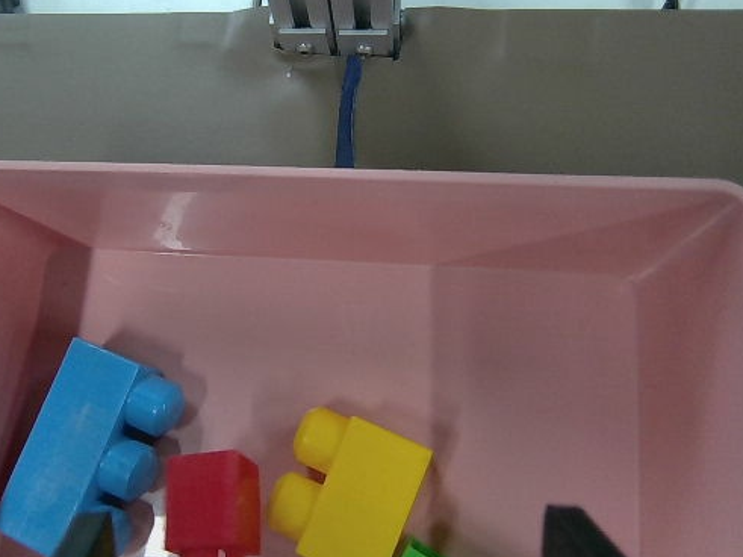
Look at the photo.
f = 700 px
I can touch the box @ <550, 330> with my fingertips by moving 12 cm right, 1 cm up and 17 cm forward.
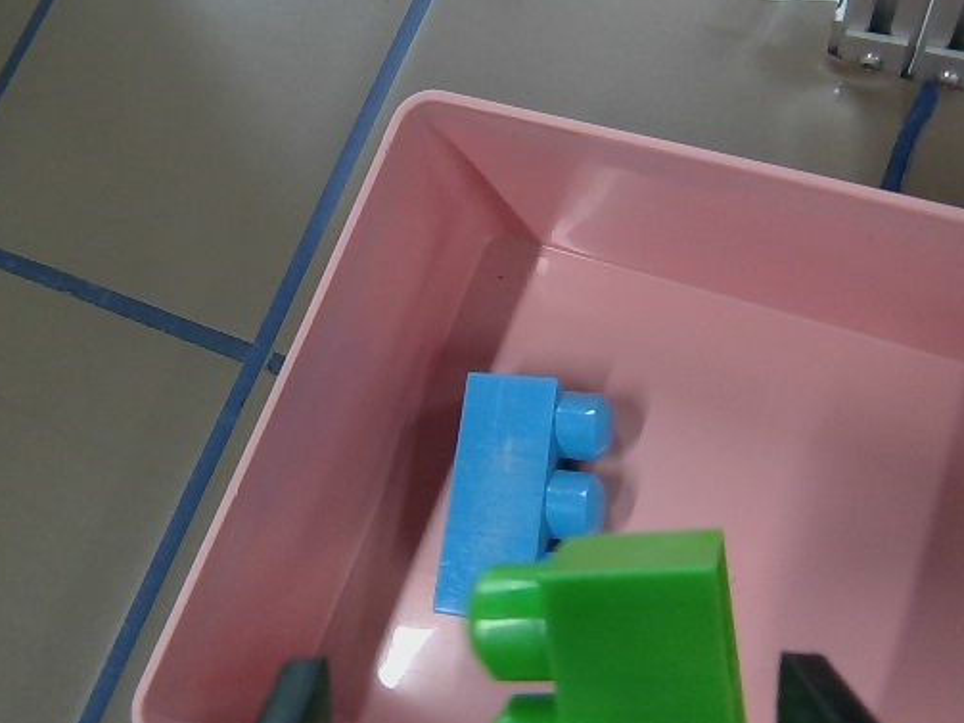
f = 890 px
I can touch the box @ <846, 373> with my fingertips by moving 13 cm right, 4 cm up and 20 cm forward.
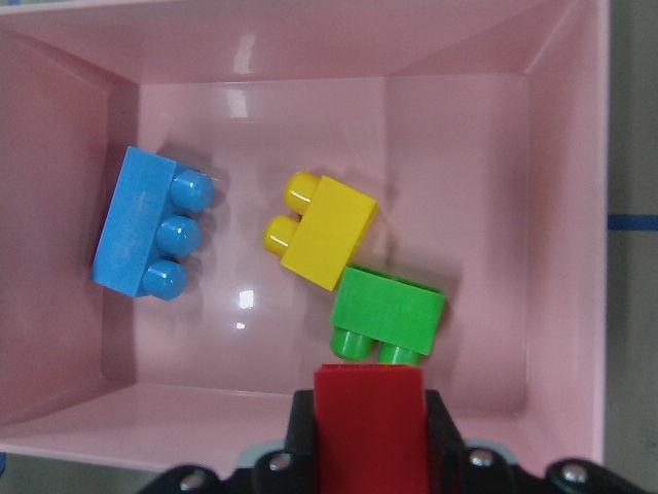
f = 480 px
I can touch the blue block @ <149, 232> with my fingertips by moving 13 cm left, 5 cm up and 16 cm forward.
